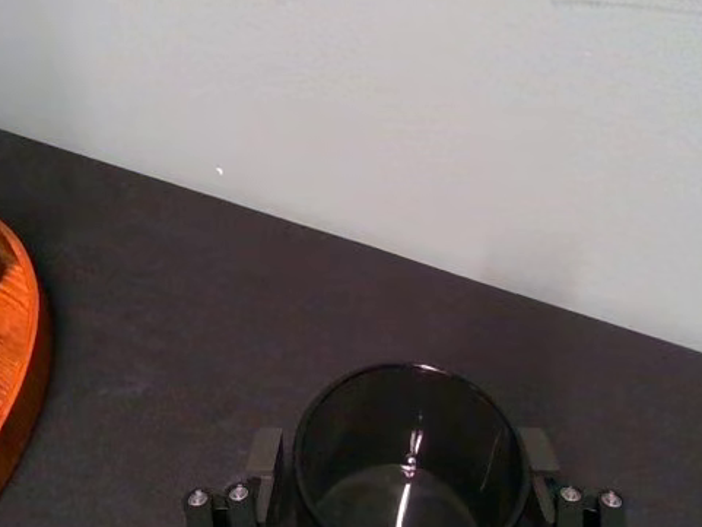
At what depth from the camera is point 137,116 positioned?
14.87 inches

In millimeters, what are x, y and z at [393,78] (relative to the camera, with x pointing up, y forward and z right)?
(93, 288, 21)

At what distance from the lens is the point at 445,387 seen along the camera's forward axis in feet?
0.62

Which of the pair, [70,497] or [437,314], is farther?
[437,314]

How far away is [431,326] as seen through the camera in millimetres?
294

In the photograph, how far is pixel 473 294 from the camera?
31.6 centimetres

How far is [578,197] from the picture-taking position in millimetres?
278

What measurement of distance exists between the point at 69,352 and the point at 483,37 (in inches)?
9.44

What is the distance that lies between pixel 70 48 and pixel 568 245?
325mm

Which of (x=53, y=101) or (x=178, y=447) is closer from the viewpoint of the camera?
(x=178, y=447)

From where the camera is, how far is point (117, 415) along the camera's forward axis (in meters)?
0.24

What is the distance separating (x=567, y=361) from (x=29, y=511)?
23.8 cm

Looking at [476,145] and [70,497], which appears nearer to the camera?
[70,497]

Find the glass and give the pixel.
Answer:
(407,424)

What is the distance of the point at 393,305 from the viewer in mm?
306

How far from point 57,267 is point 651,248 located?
0.31m

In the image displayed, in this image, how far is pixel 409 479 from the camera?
20.0 cm

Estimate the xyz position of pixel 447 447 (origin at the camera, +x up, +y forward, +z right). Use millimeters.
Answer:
(-63, 193, 33)
